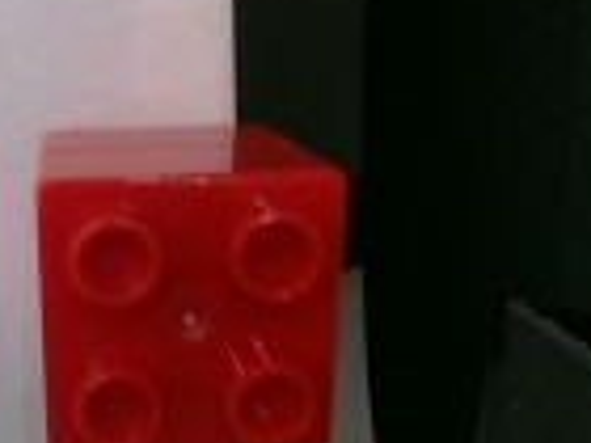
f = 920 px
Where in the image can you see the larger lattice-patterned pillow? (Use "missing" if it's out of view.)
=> missing
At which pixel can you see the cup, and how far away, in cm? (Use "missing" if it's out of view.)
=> missing
Estimate how far from the lens the red four-stud brick at (192, 293) is. Answer in a sentence. (Use "missing" if it's out of view.)
=> From the look of it, the red four-stud brick at (192, 293) is 9.2 cm from the camera.
Of pixel (483, 183) and pixel (86, 107), which sits deeper in the scene? Answer in a sentence.
=> For pixel (483, 183) versus pixel (86, 107), the deeper object is pixel (483, 183).
